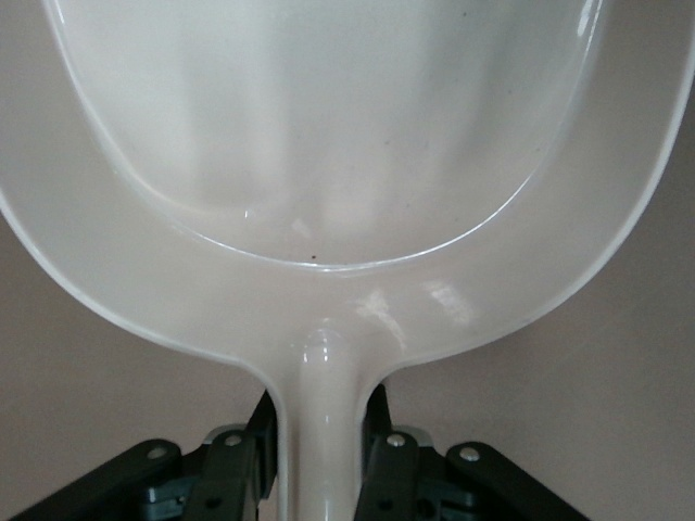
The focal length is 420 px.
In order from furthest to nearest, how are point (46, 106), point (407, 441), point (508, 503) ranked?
point (46, 106) > point (407, 441) > point (508, 503)

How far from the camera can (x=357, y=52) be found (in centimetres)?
16.5

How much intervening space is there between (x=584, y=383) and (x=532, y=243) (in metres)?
0.09

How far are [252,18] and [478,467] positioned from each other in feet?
0.56

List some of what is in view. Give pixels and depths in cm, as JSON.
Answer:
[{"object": "beige dustpan", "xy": [326, 163], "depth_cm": 17.8}]

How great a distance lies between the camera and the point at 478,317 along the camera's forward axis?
0.493 ft

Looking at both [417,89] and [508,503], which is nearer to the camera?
[508,503]

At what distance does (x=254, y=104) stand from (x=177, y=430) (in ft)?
0.54

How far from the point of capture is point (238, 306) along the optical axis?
0.542 feet

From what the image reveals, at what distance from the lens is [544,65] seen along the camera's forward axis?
16.4cm

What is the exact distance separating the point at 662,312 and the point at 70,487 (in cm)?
23.1

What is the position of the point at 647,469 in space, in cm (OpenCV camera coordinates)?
(15.3, 10.5, 21.5)

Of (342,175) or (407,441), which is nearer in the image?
(407,441)

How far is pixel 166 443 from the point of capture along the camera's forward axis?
0.372ft

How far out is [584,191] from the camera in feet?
0.50

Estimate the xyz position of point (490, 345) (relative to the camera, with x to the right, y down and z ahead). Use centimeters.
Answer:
(6.6, 3.8, 19.9)

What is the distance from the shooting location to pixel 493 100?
17.0 cm

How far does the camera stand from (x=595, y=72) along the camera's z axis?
0.514ft
